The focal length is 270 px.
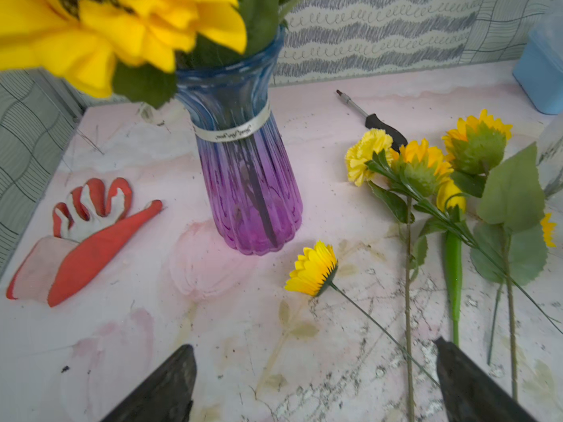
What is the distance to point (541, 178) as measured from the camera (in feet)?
1.022

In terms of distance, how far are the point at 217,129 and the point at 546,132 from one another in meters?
0.399

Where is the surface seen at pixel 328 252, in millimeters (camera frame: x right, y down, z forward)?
(52, 42, 286)

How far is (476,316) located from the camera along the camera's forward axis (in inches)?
10.27

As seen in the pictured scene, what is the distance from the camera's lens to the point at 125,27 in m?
0.066

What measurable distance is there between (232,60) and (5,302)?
376mm

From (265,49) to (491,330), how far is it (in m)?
0.320

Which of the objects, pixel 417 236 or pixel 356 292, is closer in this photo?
pixel 356 292

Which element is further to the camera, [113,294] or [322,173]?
[322,173]

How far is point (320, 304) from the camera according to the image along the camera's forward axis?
0.292m

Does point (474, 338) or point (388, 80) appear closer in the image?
point (474, 338)

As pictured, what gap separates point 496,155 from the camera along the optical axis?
31.2 cm

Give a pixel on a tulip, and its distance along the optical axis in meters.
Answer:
(450, 194), 0.309 meters

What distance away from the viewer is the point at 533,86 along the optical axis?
1.393 feet

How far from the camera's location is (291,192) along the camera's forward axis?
295 millimetres

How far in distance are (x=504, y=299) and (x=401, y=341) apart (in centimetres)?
12.7

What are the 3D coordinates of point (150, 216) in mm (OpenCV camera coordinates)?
(-165, 7, 372)

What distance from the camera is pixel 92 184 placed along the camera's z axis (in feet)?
1.336
